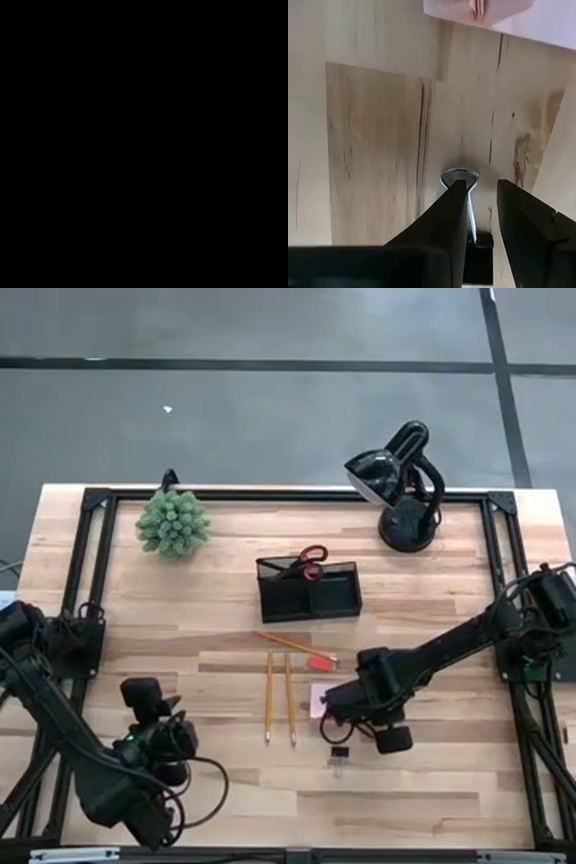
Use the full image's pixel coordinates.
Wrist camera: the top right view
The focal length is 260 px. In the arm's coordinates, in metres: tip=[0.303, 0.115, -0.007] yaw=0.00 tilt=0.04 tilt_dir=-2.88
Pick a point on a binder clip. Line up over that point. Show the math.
Binder clip: at (479, 261)
Spot straight below the gripper: (485, 182)
Offset right in the image ≈ -0.002 m
Offset up in the image ≈ -0.039 m
Image right, in the arm's axes = (cos(yaw), sin(yaw)) = (cos(0.00), sin(0.00)) = (1.000, 0.000)
Image up, in the arm's axes = (-sin(yaw), cos(yaw)) = (0.000, 1.000)
Move = offset right × image right + offset up × image up = -0.002 × (1.000, 0.000) + (-0.039) × (0.000, 1.000) = (-0.002, -0.039) m
New position = tip + move = (0.303, 0.115) + (-0.002, -0.039) = (0.301, 0.076) m
Length of the move = √((-0.002)² + (-0.039)²) = 0.039 m
Lined up before moving (within 0.02 m)? 0.039 ≥ 0.02, so no
